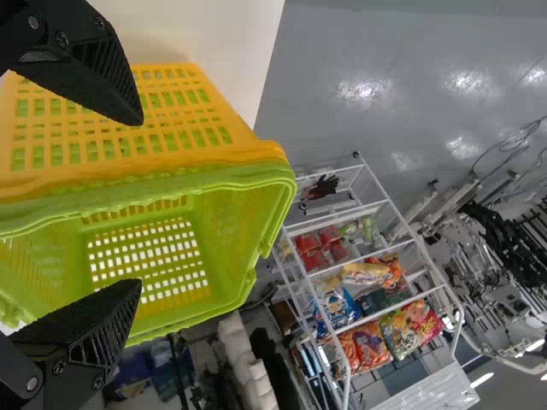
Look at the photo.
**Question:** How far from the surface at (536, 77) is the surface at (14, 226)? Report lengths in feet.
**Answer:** 9.8 feet

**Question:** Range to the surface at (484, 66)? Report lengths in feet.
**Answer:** 6.3 feet

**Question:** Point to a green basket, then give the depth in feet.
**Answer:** (248, 184), 0.9 feet

